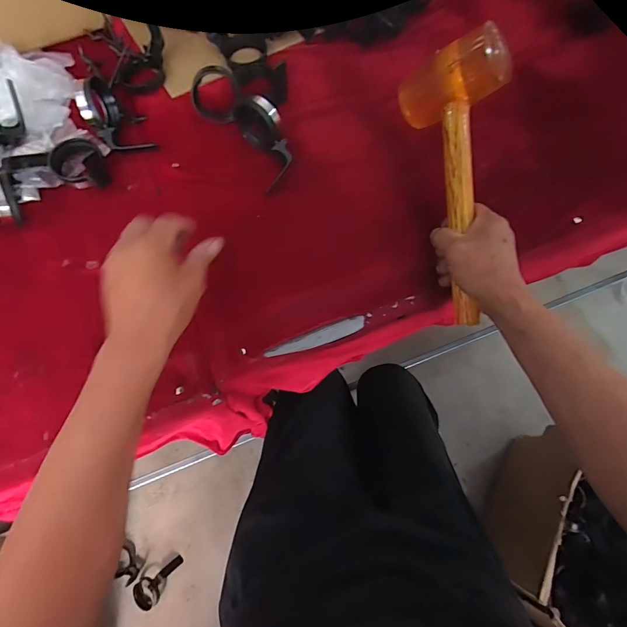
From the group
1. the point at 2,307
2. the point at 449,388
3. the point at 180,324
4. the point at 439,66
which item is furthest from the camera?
the point at 449,388

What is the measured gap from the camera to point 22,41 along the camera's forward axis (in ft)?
1.969

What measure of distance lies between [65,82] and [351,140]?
459 mm

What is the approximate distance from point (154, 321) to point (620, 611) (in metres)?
1.067

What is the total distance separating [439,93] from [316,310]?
0.973 feet

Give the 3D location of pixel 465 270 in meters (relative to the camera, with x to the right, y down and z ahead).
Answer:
(0.166, -0.047, 0.397)

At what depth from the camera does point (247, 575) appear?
18.12 inches

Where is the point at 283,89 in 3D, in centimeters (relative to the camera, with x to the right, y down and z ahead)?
(-4.5, -33.8, 54.5)

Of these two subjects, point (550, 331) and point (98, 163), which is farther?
point (98, 163)

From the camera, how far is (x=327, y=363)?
1.680 ft

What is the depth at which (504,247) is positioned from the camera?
39.1cm

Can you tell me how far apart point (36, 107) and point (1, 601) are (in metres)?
0.657

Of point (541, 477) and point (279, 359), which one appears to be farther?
point (541, 477)

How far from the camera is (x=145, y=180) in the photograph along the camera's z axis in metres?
0.533

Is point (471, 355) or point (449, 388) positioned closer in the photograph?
point (471, 355)

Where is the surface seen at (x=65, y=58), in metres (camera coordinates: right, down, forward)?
(-0.424, -0.436, 0.619)

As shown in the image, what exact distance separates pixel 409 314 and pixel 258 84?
0.417m

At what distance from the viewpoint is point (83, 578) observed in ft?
0.872

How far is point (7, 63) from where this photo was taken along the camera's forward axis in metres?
0.546

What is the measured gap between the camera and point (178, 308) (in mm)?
349

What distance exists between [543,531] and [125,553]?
97.6 centimetres

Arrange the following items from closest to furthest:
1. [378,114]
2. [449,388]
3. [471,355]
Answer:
1. [378,114]
2. [471,355]
3. [449,388]

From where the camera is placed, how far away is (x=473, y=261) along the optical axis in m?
0.392
